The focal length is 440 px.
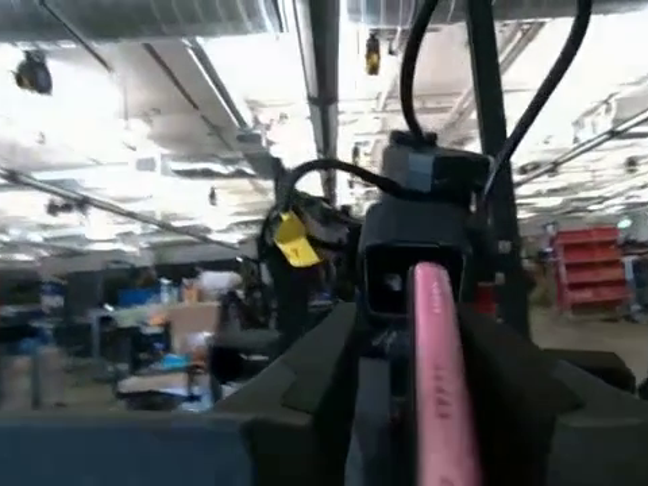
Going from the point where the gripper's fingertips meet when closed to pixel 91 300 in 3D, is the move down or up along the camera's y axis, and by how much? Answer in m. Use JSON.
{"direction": "down", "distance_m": 0.562}

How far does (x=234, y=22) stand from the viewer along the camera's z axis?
86.01 inches

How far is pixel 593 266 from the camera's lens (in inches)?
172.16

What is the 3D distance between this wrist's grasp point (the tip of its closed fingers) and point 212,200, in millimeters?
4894

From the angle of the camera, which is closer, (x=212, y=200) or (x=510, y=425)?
(x=510, y=425)

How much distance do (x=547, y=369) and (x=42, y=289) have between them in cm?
532.6

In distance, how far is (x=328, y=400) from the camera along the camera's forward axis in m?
0.07

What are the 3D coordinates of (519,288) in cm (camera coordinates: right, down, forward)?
(30.1, 7.0, 64.6)

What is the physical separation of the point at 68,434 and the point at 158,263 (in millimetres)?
5111

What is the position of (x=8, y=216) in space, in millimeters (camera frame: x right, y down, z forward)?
(-3096, -259, 4621)

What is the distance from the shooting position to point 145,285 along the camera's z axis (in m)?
4.76

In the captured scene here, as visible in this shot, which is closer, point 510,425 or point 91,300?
point 510,425

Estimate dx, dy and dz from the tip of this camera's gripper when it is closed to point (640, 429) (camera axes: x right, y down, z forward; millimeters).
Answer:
(13, 0, -64)

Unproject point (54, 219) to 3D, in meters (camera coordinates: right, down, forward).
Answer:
(-2.696, -0.237, 4.669)

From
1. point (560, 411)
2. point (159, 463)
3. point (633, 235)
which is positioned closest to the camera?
point (159, 463)

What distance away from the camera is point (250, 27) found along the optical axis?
2212 millimetres

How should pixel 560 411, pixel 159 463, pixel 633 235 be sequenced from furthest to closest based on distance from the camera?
pixel 633 235 → pixel 560 411 → pixel 159 463

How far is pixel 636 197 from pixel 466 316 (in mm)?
5426

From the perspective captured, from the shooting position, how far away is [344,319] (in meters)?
0.09

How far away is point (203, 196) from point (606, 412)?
495.3 centimetres

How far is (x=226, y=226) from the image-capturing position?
4.97 m

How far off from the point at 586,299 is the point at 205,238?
13.697 feet

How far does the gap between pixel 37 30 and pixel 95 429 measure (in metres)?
2.76

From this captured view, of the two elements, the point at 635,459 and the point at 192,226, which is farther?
the point at 192,226

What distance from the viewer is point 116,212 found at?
477.6 cm

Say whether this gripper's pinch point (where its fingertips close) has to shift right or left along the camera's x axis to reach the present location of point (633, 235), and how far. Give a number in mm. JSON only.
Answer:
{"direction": "right", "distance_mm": 3271}

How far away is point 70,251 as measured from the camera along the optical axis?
187.10 inches
